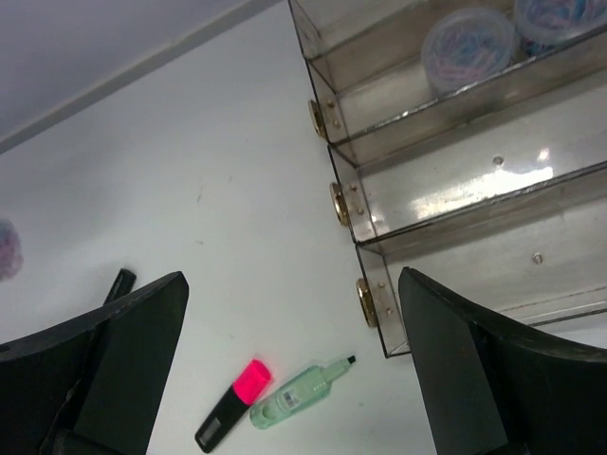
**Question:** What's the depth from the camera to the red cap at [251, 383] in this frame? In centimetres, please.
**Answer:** 33.5 cm.

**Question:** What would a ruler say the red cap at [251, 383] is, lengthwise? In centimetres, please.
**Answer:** 3.5 cm.

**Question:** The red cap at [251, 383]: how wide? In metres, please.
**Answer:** 0.024 m.

